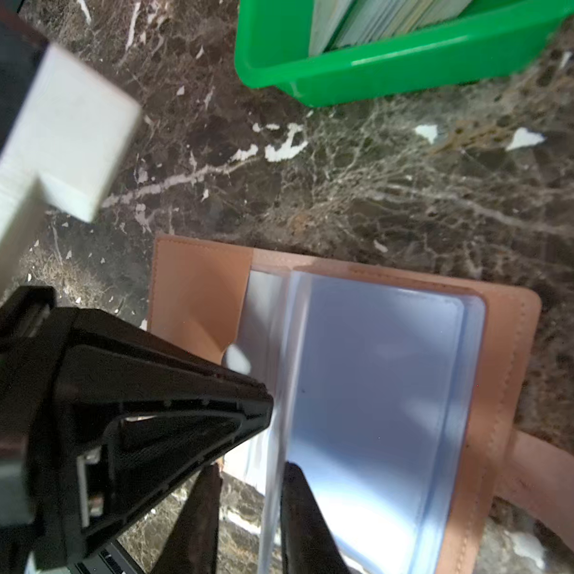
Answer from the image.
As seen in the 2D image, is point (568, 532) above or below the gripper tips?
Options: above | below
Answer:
below
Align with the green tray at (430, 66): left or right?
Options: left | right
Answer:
right
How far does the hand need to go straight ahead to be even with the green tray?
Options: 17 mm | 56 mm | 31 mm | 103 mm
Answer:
56 mm
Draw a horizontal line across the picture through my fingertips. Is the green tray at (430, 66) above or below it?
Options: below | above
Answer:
above
